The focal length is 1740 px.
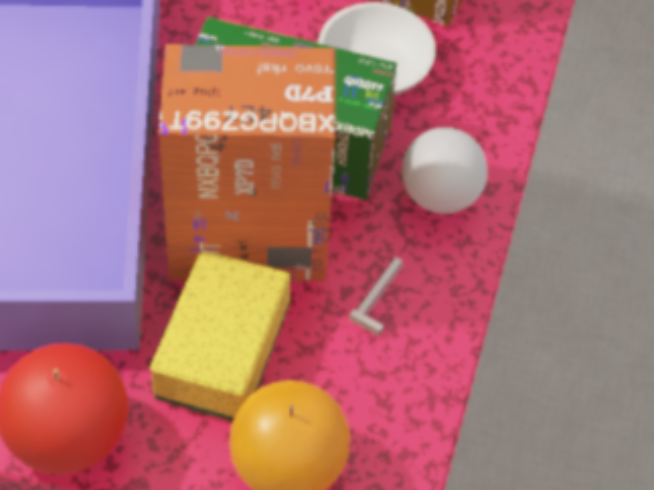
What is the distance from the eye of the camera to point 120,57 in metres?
1.23

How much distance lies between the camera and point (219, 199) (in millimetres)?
1060

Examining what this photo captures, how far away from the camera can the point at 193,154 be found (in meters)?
1.02

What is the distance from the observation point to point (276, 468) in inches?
39.67

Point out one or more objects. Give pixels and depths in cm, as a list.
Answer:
- bowl (383, 39): 124.6 cm

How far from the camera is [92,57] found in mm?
1231

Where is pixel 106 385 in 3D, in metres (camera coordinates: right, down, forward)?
(-0.126, 0.080, 1.025)

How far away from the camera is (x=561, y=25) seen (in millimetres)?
1267

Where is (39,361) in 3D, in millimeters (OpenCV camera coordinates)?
(-164, 66, 1025)

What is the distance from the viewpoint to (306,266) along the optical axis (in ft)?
3.68

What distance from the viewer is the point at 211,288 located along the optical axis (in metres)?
1.09
